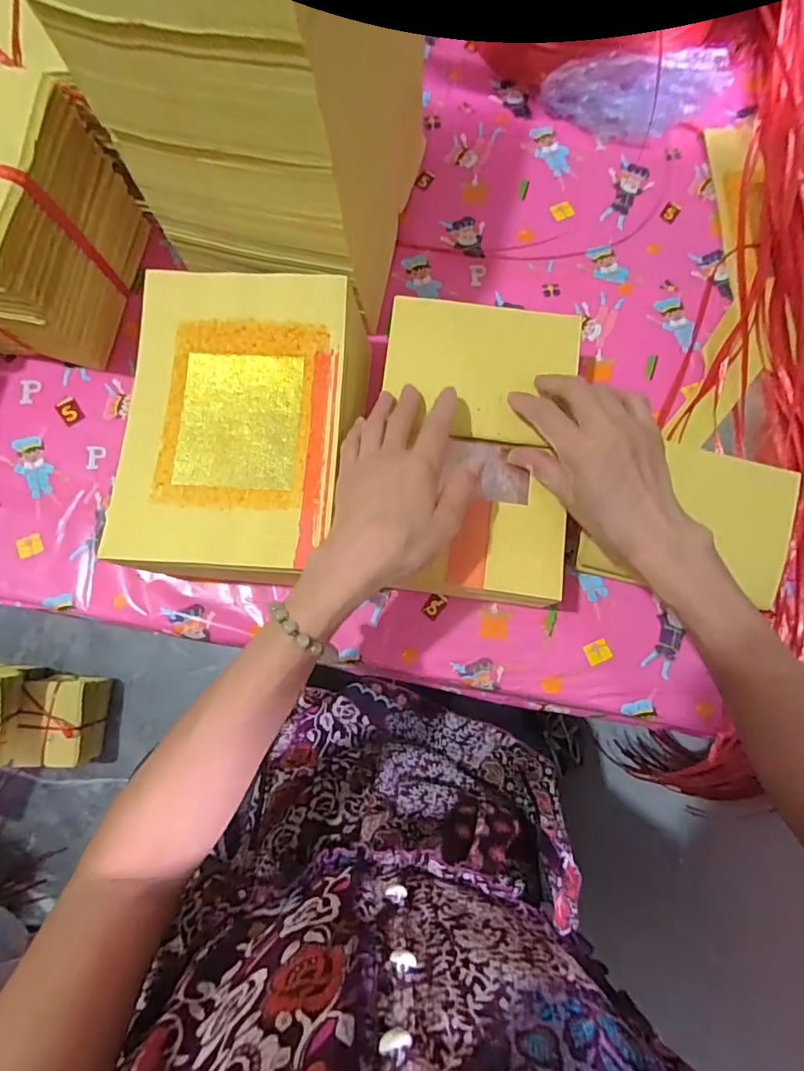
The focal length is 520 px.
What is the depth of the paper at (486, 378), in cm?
42.1
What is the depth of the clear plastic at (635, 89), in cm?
52.8
